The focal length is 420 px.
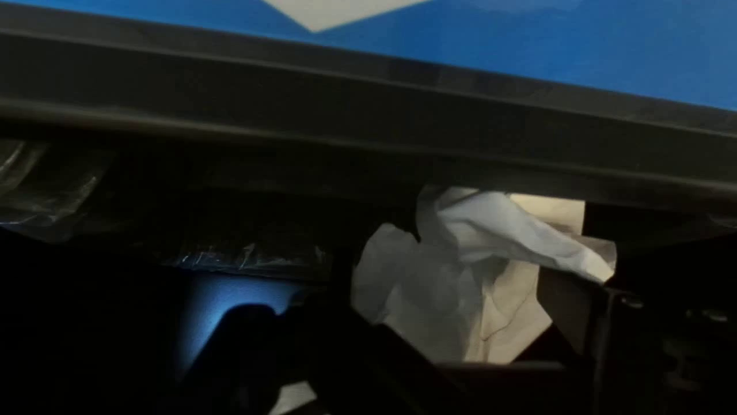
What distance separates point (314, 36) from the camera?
0.100 m

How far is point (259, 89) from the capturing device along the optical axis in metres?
0.095

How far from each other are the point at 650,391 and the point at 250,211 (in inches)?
17.11

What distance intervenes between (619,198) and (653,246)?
6.82 inches

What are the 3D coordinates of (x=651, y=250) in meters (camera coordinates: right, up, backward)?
(0.174, -0.025, -0.262)

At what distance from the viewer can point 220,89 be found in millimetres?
94

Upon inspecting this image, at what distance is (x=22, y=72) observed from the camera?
8.9 centimetres

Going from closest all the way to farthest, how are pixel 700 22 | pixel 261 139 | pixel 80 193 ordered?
pixel 261 139 < pixel 700 22 < pixel 80 193

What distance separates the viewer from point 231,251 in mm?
464

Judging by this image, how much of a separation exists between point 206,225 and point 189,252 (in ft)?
0.109

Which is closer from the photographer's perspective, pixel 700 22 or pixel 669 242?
pixel 700 22

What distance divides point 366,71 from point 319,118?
0.054ft

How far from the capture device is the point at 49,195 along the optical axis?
9.43 inches

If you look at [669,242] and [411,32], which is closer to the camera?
[411,32]

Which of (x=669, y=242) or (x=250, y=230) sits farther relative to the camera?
(x=250, y=230)

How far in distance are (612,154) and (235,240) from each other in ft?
1.368

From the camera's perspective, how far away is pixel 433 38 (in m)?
0.104

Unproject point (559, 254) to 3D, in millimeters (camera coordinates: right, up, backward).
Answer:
(64, -15, -142)

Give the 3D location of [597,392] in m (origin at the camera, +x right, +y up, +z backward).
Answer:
(0.041, -0.033, -0.077)

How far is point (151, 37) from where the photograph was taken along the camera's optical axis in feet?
0.309

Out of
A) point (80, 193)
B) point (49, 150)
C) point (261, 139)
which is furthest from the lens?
point (80, 193)

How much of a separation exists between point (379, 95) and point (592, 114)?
0.177ft

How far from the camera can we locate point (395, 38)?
103 mm
